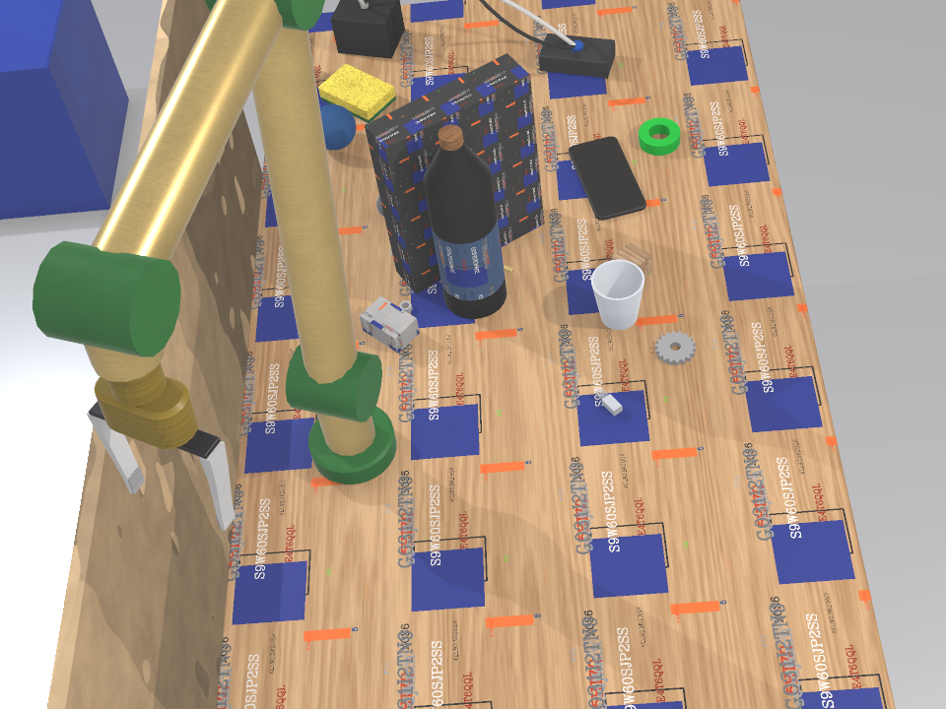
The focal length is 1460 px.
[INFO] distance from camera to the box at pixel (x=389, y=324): 1.99 meters.
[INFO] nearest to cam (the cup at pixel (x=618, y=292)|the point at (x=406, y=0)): The cup at pixel (x=618, y=292).
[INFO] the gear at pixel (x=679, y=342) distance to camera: 1.96 meters.
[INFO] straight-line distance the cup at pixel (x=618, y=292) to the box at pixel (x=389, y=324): 0.32 meters.
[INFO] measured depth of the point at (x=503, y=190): 2.02 meters.
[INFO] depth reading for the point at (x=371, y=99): 2.29 meters.
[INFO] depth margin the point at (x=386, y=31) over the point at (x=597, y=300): 0.38 meters.
